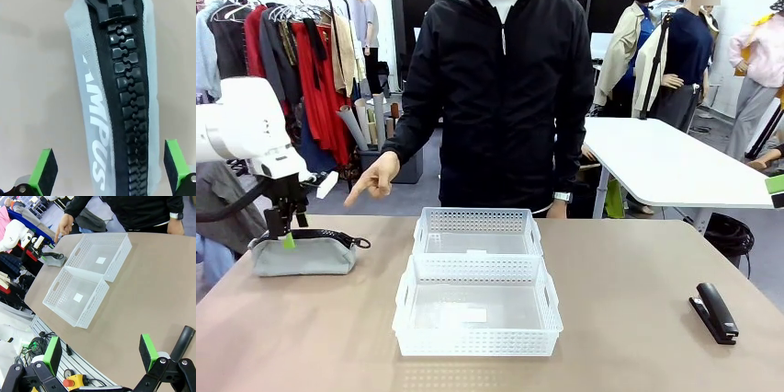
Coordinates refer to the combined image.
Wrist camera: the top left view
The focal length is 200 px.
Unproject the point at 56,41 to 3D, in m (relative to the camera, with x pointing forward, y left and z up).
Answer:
(0.190, 0.041, 0.057)

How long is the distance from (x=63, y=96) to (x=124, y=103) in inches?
4.40

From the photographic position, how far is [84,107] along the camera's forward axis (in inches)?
8.32

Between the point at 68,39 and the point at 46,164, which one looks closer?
the point at 46,164

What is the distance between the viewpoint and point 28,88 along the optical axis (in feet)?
0.677

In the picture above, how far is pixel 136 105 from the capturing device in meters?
0.109

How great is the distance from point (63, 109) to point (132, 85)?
4.79 inches

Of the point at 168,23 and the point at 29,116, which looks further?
the point at 29,116

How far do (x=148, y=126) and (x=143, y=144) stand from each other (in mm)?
12

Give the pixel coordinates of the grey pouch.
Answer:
[96,96]

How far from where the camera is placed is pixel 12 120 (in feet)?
0.718

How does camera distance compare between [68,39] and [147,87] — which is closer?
[147,87]

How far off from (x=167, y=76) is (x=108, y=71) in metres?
0.115

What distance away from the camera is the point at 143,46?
0.104 metres

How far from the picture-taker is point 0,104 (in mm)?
213

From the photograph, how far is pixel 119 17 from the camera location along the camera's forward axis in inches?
4.04

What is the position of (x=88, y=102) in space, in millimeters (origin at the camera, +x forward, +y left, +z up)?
(208, 9, -4)

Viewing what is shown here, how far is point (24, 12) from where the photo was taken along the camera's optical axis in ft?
0.593
